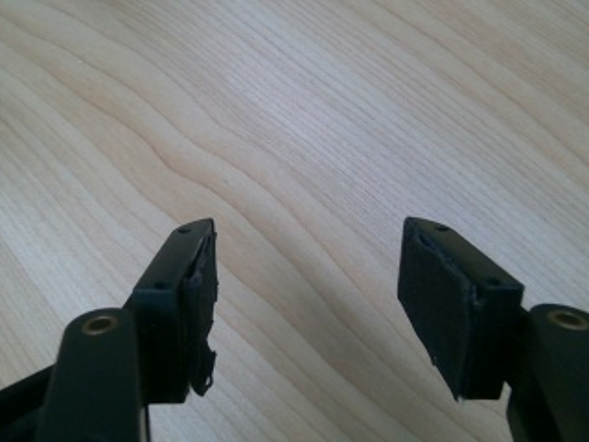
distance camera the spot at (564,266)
5.9 in.
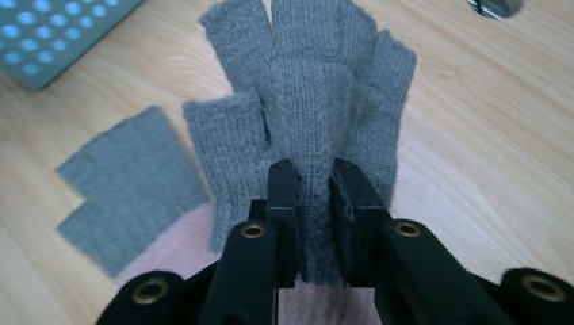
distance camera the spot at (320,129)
3.8 in.
